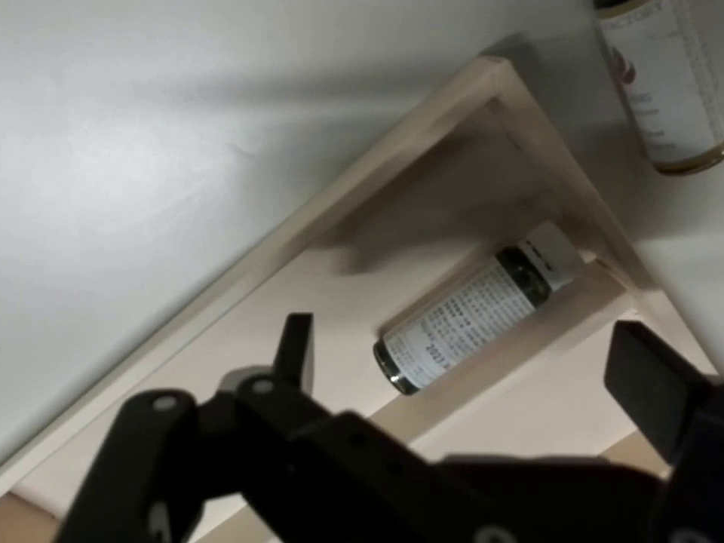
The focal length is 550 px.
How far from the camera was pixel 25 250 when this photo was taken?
0.19 meters

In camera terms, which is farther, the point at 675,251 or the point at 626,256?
the point at 675,251

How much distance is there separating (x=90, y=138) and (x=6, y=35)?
3.5 cm

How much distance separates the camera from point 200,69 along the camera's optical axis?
171mm

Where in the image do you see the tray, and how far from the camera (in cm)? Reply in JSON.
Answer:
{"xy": [328, 205], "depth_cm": 18.2}

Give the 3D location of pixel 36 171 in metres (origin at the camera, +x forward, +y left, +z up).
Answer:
(0.179, 0.106, 0.032)

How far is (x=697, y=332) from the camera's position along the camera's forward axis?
0.754 feet

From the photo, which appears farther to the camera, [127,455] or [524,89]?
[524,89]

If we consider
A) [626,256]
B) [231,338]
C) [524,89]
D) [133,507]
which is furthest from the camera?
[231,338]

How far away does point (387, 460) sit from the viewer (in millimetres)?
87

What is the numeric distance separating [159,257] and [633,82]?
16.5 cm

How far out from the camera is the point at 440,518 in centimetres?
7.2

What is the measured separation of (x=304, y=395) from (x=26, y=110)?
0.13 m

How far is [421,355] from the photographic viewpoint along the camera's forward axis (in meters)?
0.20

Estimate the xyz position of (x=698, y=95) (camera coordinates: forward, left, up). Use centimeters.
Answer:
(16.3, -9.9, 5.2)

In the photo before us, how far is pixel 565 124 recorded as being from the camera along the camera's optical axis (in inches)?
7.40

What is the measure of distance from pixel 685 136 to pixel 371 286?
11.2cm

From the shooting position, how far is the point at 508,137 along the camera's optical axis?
18.7 cm
